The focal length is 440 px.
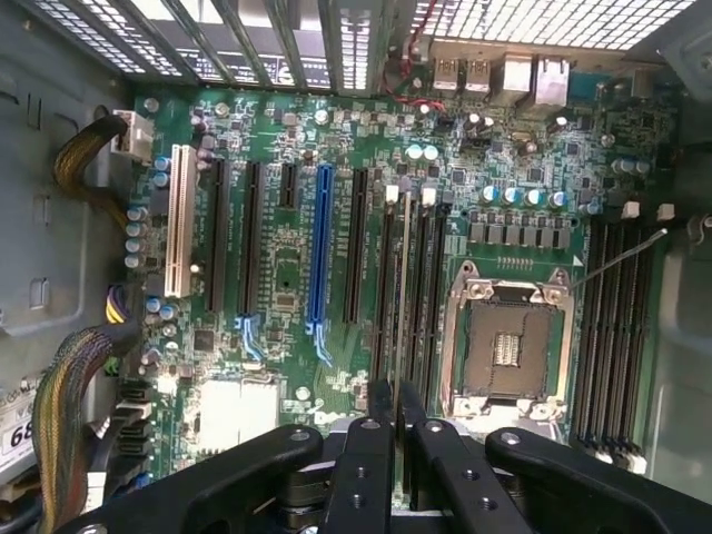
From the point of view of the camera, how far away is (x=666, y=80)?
0.799 ft

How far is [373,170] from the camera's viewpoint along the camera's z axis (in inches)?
10.07

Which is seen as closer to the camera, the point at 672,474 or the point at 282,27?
the point at 282,27

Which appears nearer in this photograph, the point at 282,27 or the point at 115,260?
the point at 282,27

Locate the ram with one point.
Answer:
[401,289]

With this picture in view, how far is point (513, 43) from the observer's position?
0.711 ft

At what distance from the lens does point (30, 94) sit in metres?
0.185

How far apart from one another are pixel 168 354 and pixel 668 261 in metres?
0.304

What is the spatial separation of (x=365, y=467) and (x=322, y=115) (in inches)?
8.31

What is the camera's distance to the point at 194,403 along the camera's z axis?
10.27 inches

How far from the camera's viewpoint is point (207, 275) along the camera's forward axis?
24.7cm

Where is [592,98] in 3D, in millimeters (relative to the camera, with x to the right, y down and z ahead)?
(139, -102, 253)

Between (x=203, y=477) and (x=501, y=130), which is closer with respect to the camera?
(x=203, y=477)

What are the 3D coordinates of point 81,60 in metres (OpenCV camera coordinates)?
(-0.135, -0.105, 0.215)

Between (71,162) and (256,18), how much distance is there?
10.1cm

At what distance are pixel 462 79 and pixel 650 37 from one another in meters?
0.088

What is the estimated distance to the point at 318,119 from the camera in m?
0.253

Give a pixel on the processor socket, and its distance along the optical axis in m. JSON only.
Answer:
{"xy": [506, 339], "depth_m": 0.261}

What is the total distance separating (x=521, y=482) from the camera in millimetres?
99
